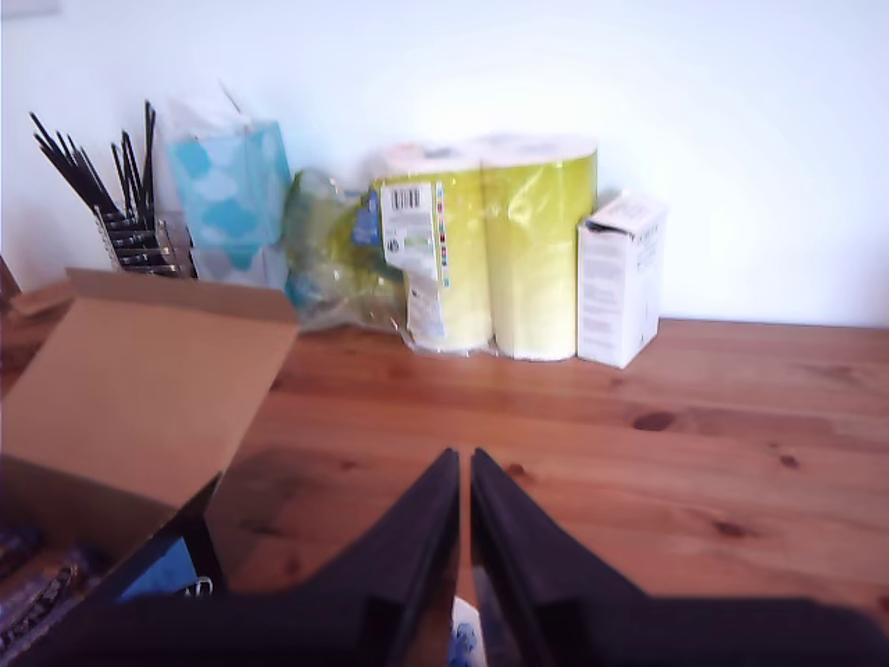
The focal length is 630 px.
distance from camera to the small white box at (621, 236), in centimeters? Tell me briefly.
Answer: The small white box at (621, 236) lies at roughly 59.5 cm from the camera.
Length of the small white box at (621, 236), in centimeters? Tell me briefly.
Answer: The physical length of the small white box at (621, 236) comes to roughly 17.7 cm.
